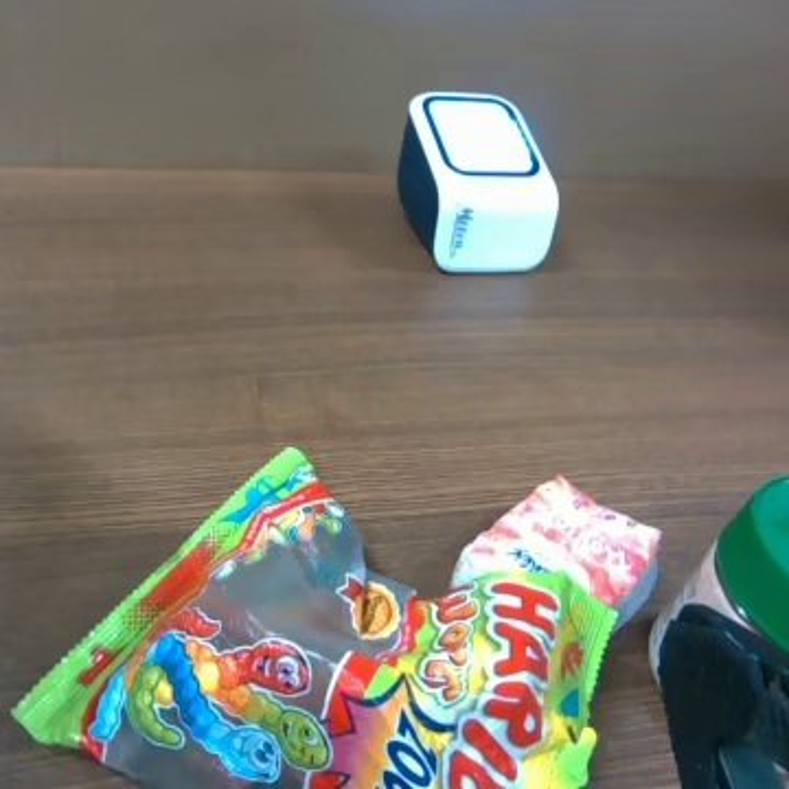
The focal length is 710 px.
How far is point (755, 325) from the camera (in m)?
0.483
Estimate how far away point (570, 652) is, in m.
0.232
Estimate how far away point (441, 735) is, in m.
0.192
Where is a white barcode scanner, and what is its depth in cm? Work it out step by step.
Pixel: (481, 198)
Endpoints: (399, 183), (553, 183)
Size in the image = 553 - 399 = 154 px
Real size: about 11.1 cm
Depth = focal length * real size / size in the image = 710 * 11.1 / 154 = 51.2 cm
